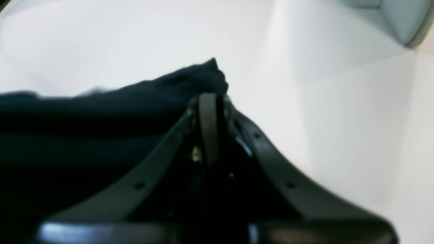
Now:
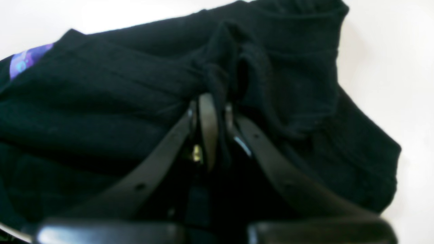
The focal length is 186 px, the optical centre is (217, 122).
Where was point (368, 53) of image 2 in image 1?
out of view
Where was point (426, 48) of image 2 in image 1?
out of view
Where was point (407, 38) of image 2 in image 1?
out of view
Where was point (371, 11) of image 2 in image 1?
out of view
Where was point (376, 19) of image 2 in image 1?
out of view
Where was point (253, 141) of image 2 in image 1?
on the gripper
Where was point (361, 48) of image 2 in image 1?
out of view
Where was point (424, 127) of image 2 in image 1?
out of view
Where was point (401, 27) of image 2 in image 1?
out of view
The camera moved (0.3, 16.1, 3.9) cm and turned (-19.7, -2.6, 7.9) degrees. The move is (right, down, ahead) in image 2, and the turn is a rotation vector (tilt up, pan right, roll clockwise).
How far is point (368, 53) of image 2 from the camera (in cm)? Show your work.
Match in image 1: out of view, so can't triangulate
Estimated depth ≈ 13.2 cm
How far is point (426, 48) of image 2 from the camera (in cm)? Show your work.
Match in image 1: out of view, so can't triangulate
Estimated depth ≈ 12.7 cm
